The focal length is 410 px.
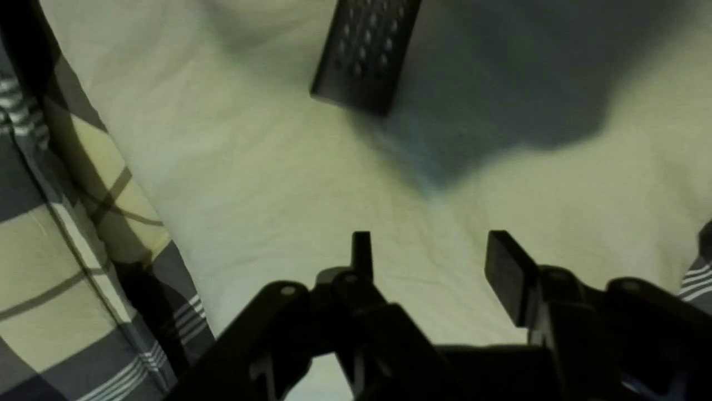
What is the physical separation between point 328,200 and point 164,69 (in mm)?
140

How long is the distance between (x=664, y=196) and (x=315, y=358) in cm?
31.0

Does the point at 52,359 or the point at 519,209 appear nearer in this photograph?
the point at 519,209

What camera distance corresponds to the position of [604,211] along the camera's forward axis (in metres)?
0.27

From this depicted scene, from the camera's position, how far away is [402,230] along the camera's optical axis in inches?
11.63

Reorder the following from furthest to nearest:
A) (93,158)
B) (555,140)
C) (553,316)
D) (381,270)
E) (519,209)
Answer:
(93,158), (381,270), (519,209), (555,140), (553,316)

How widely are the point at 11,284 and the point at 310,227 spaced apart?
24.0cm

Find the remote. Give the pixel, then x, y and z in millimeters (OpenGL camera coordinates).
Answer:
(365, 62), at (4, 82, -237)

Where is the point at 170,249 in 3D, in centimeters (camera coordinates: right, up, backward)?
(-20.0, -4.9, -43.2)

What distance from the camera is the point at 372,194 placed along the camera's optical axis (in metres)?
0.29

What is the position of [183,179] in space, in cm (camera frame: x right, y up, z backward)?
(-13.1, 1.8, -30.6)

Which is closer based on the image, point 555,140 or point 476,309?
point 555,140

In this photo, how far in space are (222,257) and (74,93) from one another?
170 mm

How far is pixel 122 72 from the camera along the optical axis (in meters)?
0.28

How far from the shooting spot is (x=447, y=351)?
0.315ft

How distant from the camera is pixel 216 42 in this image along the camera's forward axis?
262 millimetres

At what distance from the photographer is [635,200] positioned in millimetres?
268

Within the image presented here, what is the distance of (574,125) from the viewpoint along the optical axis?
0.820ft
